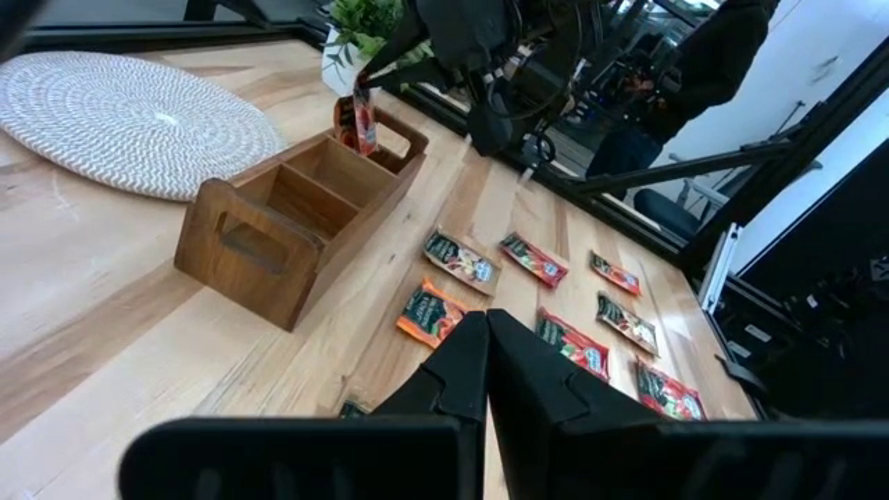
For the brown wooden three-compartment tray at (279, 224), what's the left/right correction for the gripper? 9.8 cm to the left.
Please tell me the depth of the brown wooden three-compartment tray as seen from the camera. 23.4 cm.
